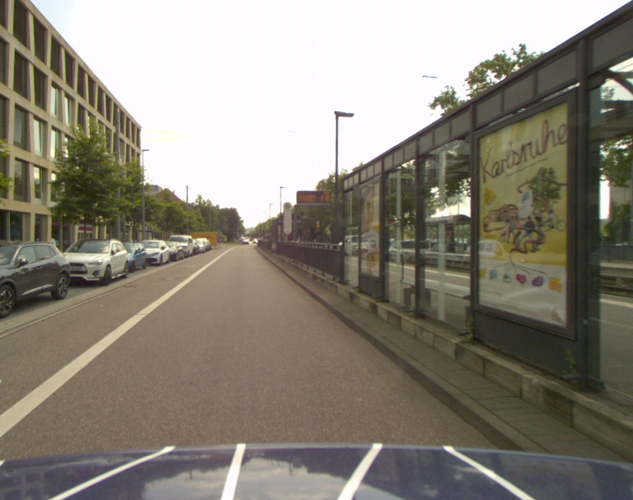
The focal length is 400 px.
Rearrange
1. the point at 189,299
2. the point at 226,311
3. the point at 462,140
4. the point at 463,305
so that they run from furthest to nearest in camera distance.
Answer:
the point at 189,299 → the point at 226,311 → the point at 463,305 → the point at 462,140

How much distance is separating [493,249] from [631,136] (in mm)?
2234

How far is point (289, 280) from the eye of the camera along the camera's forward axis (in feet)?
50.4

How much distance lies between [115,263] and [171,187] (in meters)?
36.9

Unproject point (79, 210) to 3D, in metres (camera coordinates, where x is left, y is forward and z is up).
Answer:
(12.97, 19.96, 2.16)

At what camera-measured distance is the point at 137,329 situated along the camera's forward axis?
23.5 feet

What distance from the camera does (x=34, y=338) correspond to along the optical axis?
6.50 meters

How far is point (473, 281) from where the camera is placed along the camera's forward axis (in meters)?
4.58

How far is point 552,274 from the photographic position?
3.53m

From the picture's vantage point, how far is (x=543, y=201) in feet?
11.9

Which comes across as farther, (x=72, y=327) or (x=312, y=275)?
(x=312, y=275)

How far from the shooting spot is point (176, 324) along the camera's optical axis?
763cm

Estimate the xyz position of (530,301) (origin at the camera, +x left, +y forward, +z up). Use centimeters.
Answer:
(-171, 377, -42)

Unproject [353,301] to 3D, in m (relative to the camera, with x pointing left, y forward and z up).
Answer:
(-0.64, 8.51, -1.05)

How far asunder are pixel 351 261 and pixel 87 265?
874cm

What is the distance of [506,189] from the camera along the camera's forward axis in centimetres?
406

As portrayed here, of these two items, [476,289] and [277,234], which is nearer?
[476,289]

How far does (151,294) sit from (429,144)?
31.7 feet

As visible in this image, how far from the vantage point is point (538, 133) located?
12.0 ft

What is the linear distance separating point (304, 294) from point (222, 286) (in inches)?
143

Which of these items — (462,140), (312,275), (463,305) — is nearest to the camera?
(462,140)

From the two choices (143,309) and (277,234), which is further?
(277,234)

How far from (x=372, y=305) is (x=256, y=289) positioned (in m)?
5.85
